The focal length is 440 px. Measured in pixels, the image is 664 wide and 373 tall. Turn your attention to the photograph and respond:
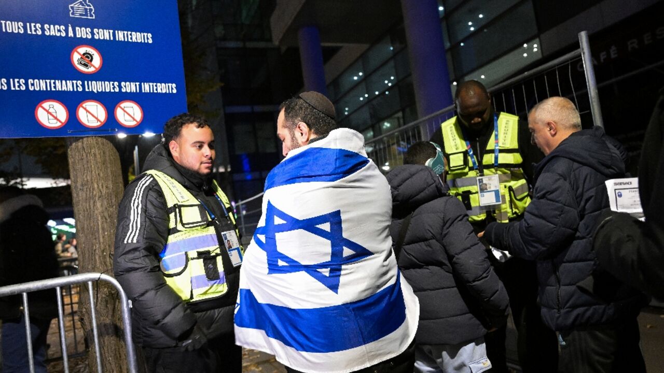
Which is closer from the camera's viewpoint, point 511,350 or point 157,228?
point 157,228

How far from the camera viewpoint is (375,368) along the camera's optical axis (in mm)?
2012

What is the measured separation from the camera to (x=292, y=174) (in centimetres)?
194

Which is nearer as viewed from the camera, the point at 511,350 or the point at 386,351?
the point at 386,351

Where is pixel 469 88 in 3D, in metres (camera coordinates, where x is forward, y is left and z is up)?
(3.63, -1.13, 0.81)

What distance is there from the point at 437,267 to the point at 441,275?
61 millimetres

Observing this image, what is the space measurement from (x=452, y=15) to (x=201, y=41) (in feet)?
69.4

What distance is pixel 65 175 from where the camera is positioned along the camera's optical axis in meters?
15.2

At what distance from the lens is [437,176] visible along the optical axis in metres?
2.77

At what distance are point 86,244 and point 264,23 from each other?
33727 mm

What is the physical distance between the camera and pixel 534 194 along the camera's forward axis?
2.82 metres

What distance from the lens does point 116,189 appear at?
3.62 meters

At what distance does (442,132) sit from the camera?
3939 mm

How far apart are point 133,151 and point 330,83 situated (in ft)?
51.8

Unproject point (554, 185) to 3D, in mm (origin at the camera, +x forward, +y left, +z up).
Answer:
(2645, -1333, 8)

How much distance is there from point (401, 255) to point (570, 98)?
27.0ft

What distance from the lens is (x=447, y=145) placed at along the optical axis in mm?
3867

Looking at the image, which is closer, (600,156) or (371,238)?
(371,238)

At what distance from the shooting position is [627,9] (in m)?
9.42

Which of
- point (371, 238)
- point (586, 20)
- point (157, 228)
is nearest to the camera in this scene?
point (371, 238)

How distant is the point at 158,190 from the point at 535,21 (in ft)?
39.3

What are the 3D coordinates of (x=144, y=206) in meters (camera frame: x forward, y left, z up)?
(2.60, 1.10, -0.12)

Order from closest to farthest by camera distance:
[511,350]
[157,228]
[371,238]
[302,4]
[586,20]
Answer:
[371,238]
[157,228]
[511,350]
[586,20]
[302,4]
